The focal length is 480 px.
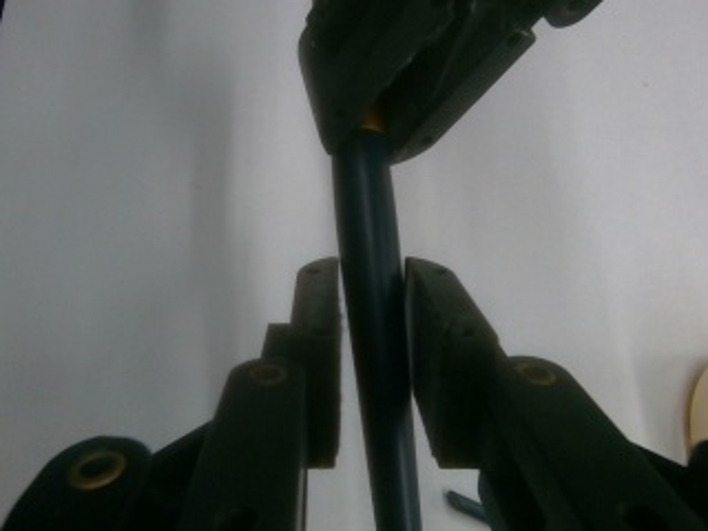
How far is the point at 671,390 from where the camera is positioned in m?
0.24

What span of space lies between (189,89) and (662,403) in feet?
0.82

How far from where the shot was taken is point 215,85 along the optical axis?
16.1 cm

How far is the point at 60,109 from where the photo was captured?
0.437ft

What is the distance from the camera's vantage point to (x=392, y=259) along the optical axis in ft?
0.29

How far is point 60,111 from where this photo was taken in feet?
0.44

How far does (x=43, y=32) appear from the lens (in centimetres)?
13.6

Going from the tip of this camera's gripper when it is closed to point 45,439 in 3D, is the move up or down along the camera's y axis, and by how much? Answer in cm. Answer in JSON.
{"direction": "down", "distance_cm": 3.5}

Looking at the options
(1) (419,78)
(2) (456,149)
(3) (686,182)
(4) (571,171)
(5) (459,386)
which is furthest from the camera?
(3) (686,182)

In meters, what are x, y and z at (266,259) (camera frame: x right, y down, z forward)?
(-0.028, -0.002, 0.153)

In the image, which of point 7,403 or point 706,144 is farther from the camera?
point 706,144

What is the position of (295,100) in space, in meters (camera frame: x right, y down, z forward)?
(-0.022, -0.061, 0.176)

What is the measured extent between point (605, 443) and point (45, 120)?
150mm

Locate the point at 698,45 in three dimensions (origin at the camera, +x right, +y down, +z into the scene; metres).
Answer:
(0.268, -0.172, 0.390)

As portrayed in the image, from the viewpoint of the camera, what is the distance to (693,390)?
25.3 centimetres

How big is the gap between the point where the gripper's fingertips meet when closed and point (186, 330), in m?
0.06

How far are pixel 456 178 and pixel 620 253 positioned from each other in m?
0.11

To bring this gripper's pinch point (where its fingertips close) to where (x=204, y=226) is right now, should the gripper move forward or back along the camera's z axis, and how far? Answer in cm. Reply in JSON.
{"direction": "forward", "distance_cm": 3.3}

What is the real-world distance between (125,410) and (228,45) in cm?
12.6

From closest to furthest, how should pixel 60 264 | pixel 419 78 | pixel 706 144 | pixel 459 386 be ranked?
pixel 459 386 < pixel 419 78 < pixel 60 264 < pixel 706 144

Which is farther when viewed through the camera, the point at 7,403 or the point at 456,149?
the point at 456,149

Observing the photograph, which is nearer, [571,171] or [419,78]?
[419,78]

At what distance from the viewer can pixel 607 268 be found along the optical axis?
9.66 inches

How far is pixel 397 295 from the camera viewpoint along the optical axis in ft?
0.28

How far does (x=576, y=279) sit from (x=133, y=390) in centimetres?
19.6

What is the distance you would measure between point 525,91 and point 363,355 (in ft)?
0.70

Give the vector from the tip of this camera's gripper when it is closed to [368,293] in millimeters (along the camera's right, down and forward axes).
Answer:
(0, -2, -27)
